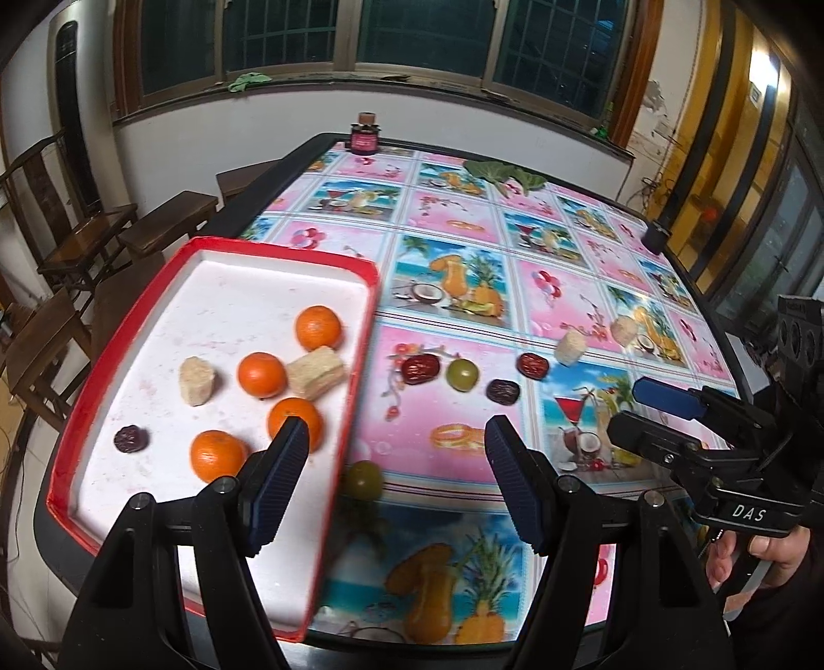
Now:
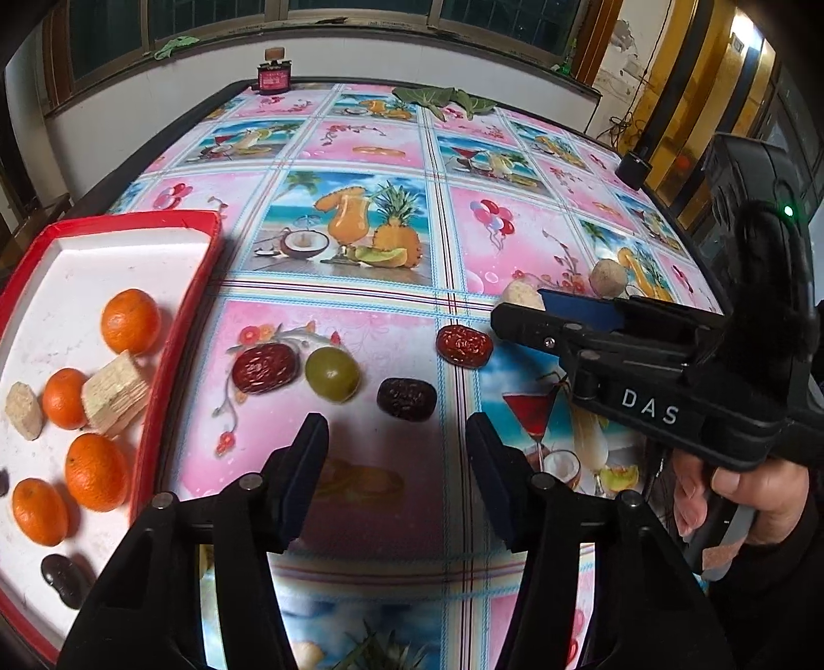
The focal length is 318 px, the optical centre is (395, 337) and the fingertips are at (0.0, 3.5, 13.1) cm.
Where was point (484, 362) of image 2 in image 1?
[543, 377]
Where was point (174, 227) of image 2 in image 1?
[331, 266]
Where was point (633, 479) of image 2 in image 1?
[636, 459]
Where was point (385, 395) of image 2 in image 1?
[492, 390]
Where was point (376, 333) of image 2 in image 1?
[481, 355]
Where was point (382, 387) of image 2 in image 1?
[489, 385]
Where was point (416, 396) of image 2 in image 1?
[511, 392]
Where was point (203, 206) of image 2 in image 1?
[344, 253]
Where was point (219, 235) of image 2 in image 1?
[378, 281]
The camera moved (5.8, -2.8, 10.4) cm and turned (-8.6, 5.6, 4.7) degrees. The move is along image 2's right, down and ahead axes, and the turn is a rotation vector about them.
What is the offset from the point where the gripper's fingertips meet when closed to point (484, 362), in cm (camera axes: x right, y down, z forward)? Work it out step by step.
In image 1: (543, 377)
Lens distortion: too large to triangulate
Estimated depth ≈ 15.9 cm
Right of the camera ≈ 4.6 cm
Down from the camera ≈ 1.3 cm
From the fingertips = (right, down, depth) - fingertips = (4.6, 1.3, 15.9) - (0.0, 3.5, 13.1) = (4.6, -2.2, 2.8) cm
Between the fingers? no
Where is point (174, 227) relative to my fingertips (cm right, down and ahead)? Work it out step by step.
In image 1: (331, 266)
Lens distortion: too large to triangulate
Estimated depth ≈ 17.0 cm
Right of the camera ≈ -15.3 cm
Down from the camera ≈ -7.6 cm
From the fingertips = (right, down, depth) - fingertips = (-15.3, -7.6, 17.0) - (0.0, 3.5, 13.1) = (-15.3, -11.1, 3.9) cm
Between the fingers? no
